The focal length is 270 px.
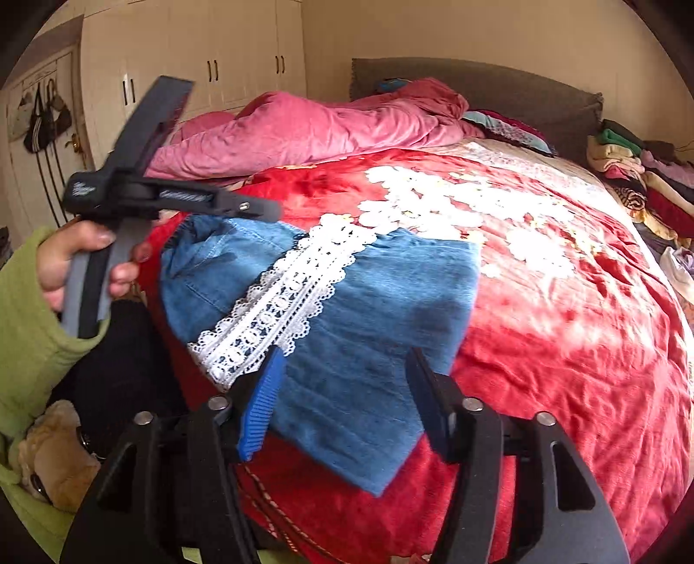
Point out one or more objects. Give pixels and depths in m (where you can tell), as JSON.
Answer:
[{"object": "white lace hem strip", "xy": [286, 298]}, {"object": "red floral bedspread", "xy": [564, 347], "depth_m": 0.170}, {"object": "pink duvet", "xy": [303, 126], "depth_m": 0.548}]

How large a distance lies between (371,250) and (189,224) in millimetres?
227

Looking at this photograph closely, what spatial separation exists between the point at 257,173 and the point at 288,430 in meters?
0.47

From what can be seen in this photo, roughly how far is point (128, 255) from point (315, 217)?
0.837 feet

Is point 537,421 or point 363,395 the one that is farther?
point 363,395

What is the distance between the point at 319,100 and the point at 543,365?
309.4 cm

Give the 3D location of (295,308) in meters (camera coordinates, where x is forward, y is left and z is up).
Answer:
(0.211, 0.039, -0.018)

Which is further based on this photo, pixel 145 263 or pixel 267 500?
pixel 145 263

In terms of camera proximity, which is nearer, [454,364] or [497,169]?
[454,364]

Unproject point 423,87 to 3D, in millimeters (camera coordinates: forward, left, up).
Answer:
(1302, -507, 1272)

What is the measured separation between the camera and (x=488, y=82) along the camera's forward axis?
1277 mm

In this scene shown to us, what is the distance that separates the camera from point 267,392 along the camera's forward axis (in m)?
0.10

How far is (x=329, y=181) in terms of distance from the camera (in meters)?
0.43

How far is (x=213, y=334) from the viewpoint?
18.8 centimetres

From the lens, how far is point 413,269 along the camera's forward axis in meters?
0.23

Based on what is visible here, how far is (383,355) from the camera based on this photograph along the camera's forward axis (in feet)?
0.59

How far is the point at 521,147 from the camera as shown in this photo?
3.790 feet

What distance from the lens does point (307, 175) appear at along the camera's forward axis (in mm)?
465
